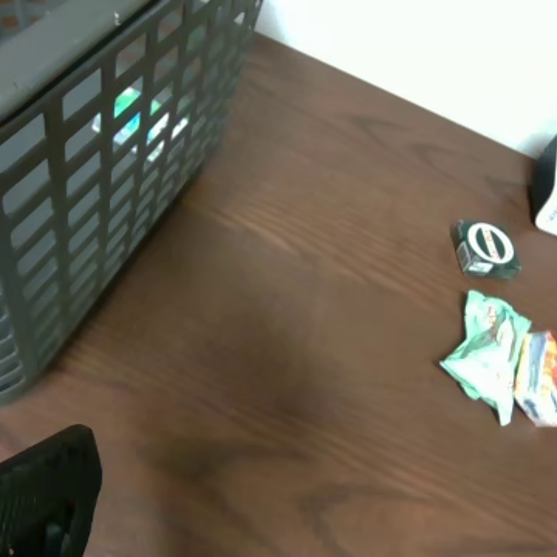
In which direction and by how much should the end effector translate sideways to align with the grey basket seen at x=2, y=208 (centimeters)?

Left by 12.2cm.

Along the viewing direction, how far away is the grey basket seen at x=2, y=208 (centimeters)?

18.2cm.

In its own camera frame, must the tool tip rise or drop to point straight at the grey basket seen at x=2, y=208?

Up.

